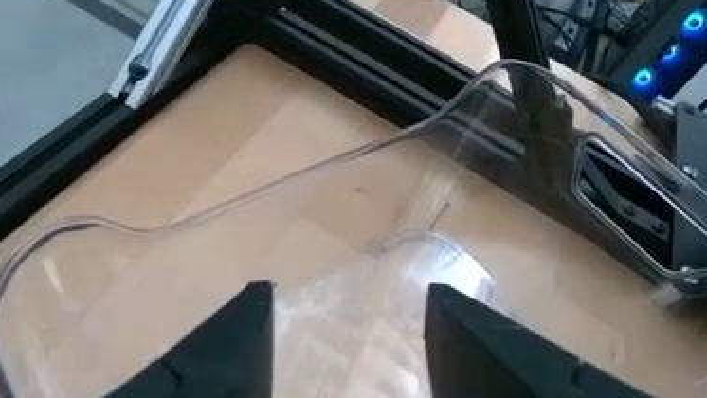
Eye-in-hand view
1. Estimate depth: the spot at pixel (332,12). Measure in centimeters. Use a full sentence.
The distance between the lens and the spot at pixel (332,12) is 42.1 centimeters.
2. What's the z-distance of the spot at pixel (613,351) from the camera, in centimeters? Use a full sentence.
The spot at pixel (613,351) sits 33.6 centimeters from the camera.
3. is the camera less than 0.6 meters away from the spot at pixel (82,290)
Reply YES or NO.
YES.
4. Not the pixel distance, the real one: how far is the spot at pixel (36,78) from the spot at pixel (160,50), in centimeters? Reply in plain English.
Straight-line distance, the spot at pixel (36,78) to the spot at pixel (160,50): 108.3 centimeters.
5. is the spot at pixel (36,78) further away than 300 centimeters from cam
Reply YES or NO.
NO.
